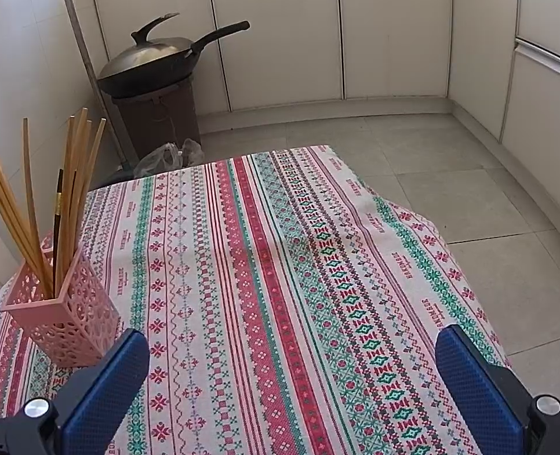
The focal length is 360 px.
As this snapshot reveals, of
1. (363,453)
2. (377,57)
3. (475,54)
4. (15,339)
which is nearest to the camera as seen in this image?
(363,453)

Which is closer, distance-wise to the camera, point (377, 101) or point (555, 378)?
point (555, 378)

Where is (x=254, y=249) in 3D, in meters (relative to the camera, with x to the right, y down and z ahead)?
(-0.029, 0.024, 0.397)

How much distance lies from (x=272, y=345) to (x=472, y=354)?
24.3cm

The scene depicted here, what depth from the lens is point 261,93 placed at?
1.184m

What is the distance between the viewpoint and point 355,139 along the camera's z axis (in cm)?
114.5

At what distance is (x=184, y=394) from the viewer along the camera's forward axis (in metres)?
0.279

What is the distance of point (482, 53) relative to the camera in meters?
0.865

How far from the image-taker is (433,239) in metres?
0.388

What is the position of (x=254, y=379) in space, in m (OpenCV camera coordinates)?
(-0.023, 0.130, 0.285)

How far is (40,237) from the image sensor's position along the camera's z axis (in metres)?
0.706

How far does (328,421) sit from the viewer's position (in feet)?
0.813

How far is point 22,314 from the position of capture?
24.5 cm

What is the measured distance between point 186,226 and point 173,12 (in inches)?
35.50

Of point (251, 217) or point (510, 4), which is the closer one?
point (251, 217)

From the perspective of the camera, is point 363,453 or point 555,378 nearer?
point 363,453

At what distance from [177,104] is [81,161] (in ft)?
2.502

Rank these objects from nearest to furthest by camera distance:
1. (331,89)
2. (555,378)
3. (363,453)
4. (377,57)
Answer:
(363,453) < (555,378) < (377,57) < (331,89)

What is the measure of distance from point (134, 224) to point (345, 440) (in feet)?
1.253

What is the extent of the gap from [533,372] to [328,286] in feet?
1.471

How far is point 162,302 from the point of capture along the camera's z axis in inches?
14.33

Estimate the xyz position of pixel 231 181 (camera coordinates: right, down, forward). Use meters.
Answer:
(-0.071, -0.067, 0.516)

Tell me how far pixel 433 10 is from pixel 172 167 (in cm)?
98.6
